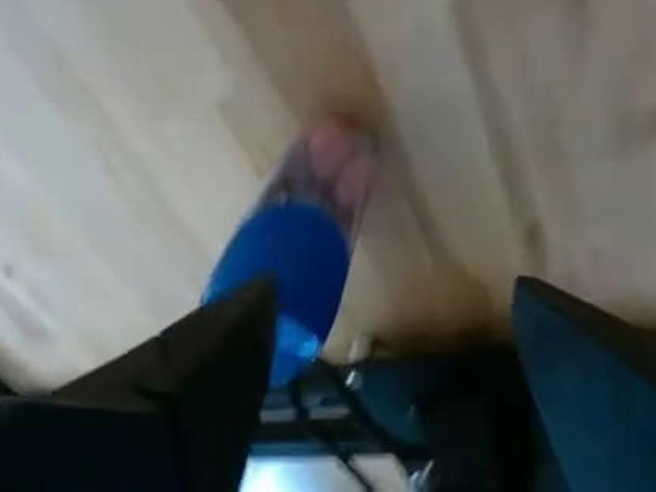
How far to go forward till I'm level with the blue cap at (304, 247) (centimetres)? Tell me briefly.

The blue cap at (304, 247): 4 centimeters.

Please say whether the blue cap at (304, 247) lies to the right of the robot's hand. Return a boolean.

false

